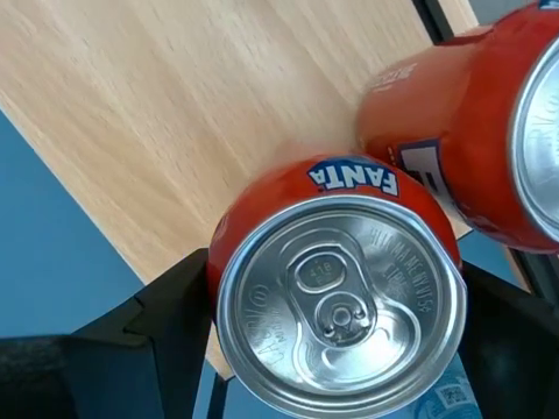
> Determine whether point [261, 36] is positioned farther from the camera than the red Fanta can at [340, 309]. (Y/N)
Y
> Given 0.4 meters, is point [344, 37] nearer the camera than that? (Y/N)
Y
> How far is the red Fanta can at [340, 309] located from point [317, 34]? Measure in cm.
around 14.1 centimeters
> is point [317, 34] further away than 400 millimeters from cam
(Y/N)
N
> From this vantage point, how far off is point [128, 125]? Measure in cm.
around 18.6 centimeters
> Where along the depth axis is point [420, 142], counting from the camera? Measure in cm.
around 10.5 centimeters
